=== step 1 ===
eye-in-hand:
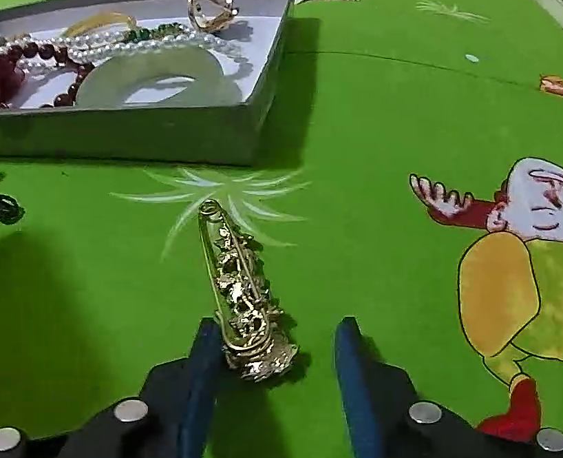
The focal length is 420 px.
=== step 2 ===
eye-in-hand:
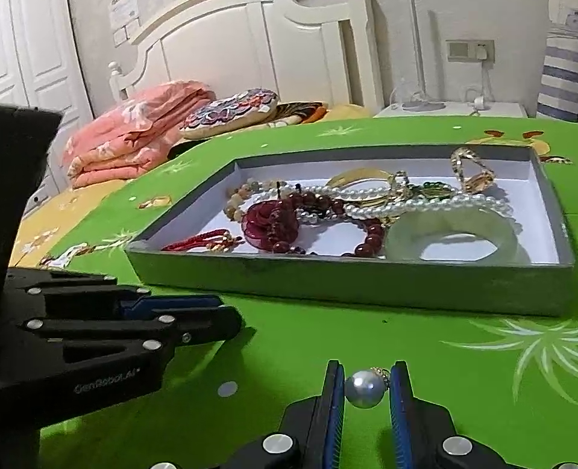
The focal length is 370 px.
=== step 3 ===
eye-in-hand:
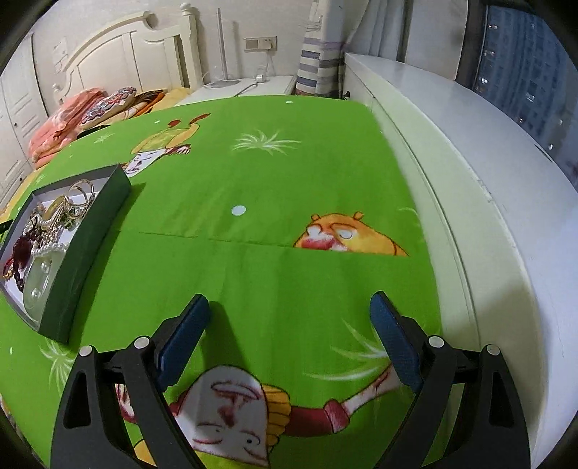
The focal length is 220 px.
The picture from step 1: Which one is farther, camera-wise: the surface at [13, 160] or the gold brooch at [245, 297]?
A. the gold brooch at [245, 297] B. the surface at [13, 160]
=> B
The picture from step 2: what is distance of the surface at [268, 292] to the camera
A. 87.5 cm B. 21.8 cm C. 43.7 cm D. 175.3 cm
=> B
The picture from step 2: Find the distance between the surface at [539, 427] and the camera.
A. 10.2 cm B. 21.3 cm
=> A
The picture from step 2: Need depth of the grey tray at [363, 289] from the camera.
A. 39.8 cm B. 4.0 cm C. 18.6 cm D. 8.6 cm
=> C
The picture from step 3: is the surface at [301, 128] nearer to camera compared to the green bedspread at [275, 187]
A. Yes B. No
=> B
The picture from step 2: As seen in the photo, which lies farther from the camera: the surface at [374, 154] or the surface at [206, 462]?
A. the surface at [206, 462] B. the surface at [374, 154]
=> B
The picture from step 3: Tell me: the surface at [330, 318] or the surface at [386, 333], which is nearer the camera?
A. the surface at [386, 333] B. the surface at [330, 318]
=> A
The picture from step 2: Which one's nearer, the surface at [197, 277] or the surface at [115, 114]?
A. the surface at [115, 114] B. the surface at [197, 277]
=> B
